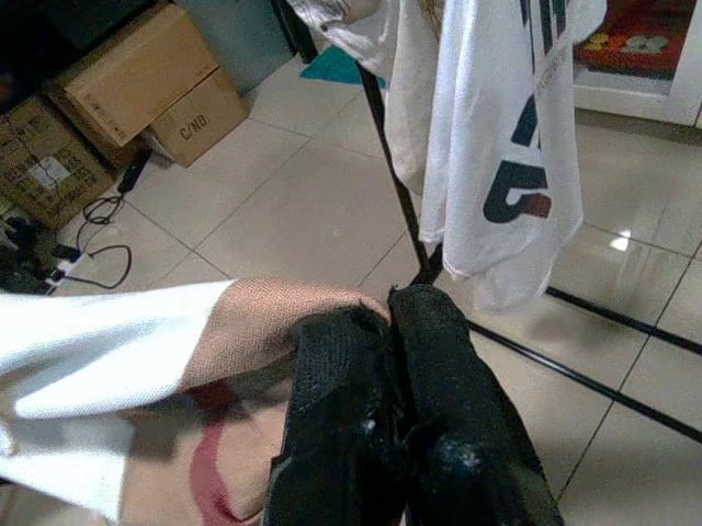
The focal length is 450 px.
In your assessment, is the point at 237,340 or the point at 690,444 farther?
the point at 690,444

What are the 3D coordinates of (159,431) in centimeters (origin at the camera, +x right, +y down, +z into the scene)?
(-6.2, 5.5, 14.0)

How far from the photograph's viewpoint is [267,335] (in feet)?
0.301

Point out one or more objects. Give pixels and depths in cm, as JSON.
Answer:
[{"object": "pink cloth", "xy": [275, 322], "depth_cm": 9.0}]

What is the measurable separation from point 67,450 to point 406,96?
36.0cm

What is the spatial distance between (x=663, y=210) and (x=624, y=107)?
0.260m

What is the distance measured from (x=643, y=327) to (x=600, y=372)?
4.78 inches

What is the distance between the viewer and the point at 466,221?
1.234ft

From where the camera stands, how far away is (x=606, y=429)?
71.1cm

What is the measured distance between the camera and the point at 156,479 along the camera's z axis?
140 millimetres

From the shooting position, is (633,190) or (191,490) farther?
(633,190)

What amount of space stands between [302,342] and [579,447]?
794 millimetres

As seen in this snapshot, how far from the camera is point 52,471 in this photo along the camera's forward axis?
0.154 metres

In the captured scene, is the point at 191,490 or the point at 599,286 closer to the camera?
the point at 191,490

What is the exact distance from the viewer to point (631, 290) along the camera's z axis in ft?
2.734

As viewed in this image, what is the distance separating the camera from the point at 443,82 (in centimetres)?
30.5

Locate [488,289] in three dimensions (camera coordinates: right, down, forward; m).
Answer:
(0.161, 0.036, 0.519)

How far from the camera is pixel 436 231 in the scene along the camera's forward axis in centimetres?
41.3
